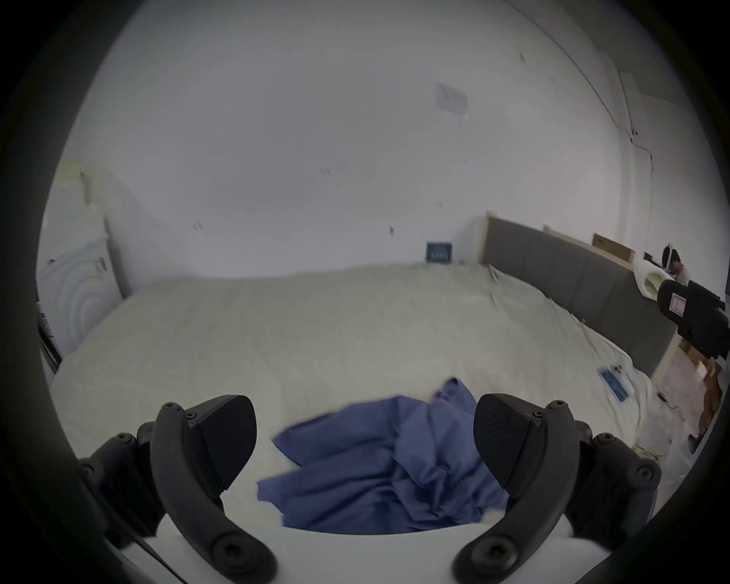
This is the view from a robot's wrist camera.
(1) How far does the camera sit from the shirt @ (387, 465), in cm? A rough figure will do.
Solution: 26 centimetres
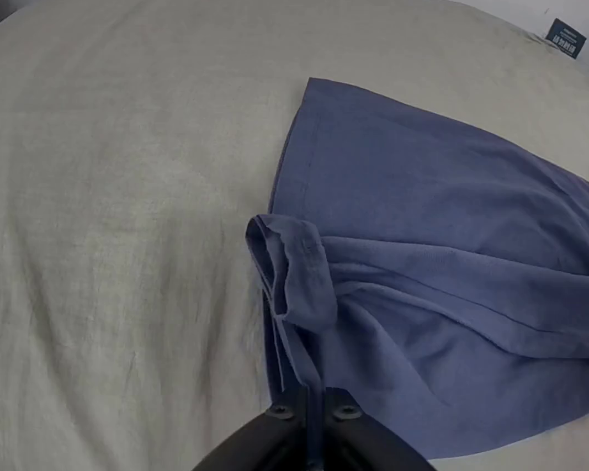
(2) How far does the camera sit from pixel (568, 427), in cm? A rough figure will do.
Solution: 15 centimetres
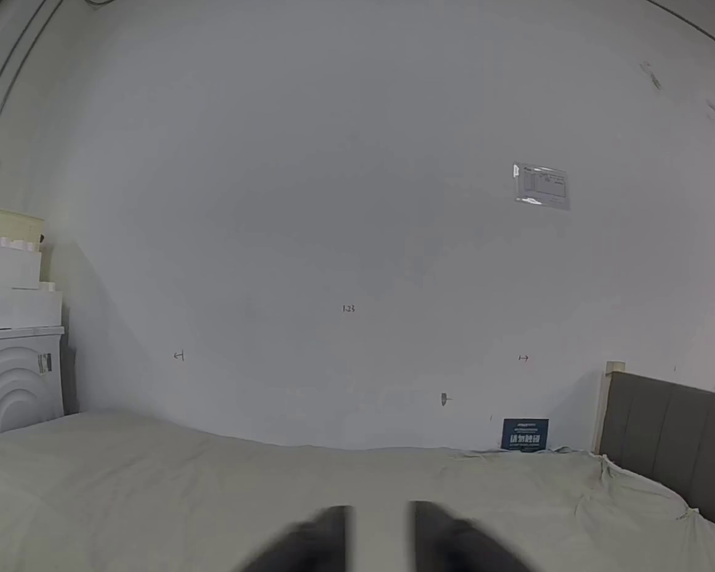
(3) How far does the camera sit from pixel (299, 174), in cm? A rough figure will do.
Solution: 122 centimetres
